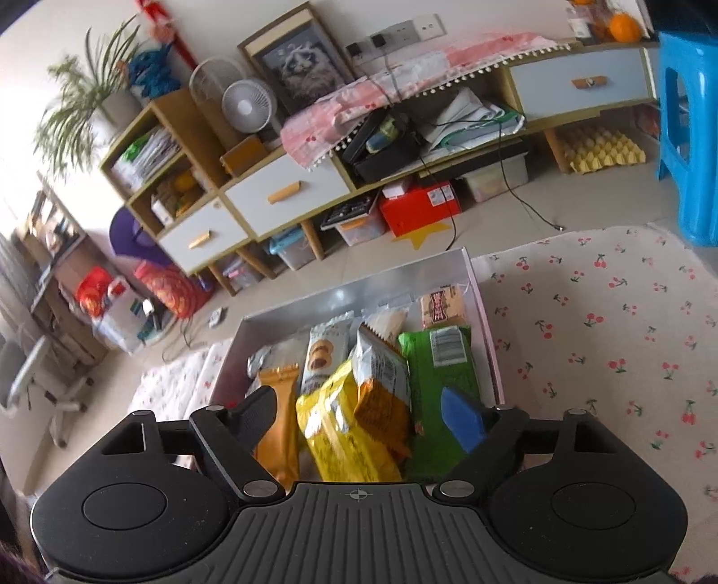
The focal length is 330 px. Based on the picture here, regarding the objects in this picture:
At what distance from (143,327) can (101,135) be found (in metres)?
1.04

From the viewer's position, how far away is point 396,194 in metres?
0.95

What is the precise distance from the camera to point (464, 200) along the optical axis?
96.4 cm

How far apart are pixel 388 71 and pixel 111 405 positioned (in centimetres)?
190.8

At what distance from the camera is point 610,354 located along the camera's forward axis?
188 mm

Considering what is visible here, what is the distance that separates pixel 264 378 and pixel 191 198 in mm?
1090

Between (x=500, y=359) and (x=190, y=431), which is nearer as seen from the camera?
(x=190, y=431)

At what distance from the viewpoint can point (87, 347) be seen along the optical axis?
5.932 feet

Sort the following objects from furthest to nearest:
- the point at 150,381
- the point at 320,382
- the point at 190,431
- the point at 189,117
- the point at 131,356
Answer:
1. the point at 131,356
2. the point at 189,117
3. the point at 150,381
4. the point at 320,382
5. the point at 190,431

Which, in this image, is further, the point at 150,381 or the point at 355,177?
the point at 355,177

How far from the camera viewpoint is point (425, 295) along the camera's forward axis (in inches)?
11.38

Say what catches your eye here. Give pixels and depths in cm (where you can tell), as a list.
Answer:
- yellow packet [341, 427]: 19.2 cm
- box [487, 315]

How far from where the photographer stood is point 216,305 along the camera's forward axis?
4.428 ft

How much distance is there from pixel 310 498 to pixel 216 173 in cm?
112.1

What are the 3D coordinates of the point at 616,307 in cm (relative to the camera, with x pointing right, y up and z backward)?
(20.1, 0.2, -20.7)

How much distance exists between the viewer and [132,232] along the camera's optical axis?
113.2 cm

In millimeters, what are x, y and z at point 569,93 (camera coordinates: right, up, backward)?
(564, 582, -630)

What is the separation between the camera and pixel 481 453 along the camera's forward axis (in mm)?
69
